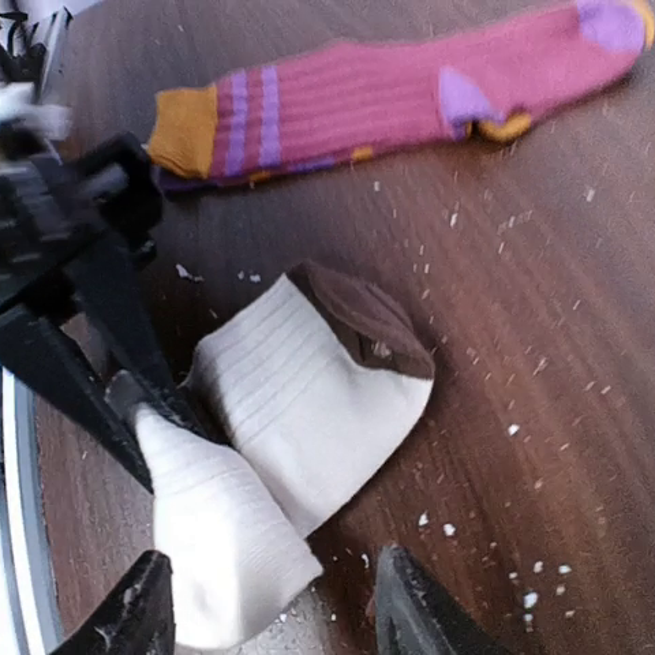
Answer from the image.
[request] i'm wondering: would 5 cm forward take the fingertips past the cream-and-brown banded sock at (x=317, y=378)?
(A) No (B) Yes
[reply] (A) No
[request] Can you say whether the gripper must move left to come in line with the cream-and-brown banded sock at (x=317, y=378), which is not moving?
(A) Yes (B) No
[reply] (B) No
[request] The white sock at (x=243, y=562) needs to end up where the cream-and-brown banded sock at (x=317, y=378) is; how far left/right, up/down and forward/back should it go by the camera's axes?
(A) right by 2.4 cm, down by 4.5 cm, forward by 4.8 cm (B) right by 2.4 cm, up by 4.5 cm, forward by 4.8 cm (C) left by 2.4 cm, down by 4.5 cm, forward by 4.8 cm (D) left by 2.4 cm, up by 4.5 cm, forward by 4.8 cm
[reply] (B) right by 2.4 cm, up by 4.5 cm, forward by 4.8 cm
